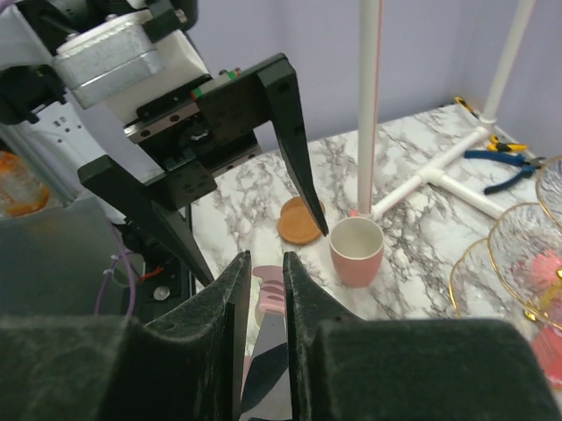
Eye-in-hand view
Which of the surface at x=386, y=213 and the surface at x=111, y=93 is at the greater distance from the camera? surface at x=386, y=213
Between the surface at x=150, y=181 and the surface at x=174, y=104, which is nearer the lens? surface at x=174, y=104
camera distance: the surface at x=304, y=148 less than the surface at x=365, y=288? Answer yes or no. Yes
